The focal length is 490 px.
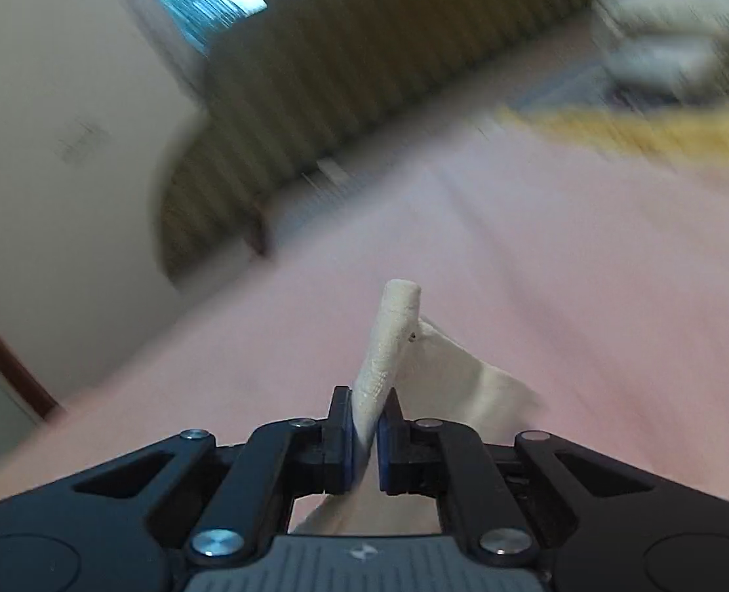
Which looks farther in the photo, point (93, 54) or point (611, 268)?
point (93, 54)

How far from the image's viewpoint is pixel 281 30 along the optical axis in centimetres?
136.3

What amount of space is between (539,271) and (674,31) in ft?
1.751

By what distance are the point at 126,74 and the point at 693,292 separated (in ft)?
5.315

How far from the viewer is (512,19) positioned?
152.9cm

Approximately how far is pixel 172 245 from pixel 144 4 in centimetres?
82.1

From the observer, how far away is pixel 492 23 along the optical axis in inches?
59.78

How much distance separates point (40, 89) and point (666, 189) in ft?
5.745

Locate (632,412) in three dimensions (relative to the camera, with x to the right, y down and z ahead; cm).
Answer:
(13.5, 5.9, 21.6)

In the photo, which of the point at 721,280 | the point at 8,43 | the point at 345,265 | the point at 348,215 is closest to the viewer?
the point at 721,280

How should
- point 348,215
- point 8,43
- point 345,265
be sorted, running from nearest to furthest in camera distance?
point 345,265, point 348,215, point 8,43

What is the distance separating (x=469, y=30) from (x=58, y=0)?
144.2 cm

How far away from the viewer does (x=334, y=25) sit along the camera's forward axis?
1.395 metres

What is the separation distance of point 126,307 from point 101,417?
39.70 inches

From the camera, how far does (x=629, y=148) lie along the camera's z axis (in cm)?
43.0

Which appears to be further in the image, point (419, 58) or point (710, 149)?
point (419, 58)

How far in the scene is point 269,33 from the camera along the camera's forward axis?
1356 millimetres

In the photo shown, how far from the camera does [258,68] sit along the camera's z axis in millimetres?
1380

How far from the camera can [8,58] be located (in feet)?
3.997

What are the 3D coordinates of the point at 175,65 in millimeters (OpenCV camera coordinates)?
(-608, -735, 1365)

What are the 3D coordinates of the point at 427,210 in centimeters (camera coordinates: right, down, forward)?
(7.5, -10.4, 58.5)

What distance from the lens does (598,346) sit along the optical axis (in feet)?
0.870
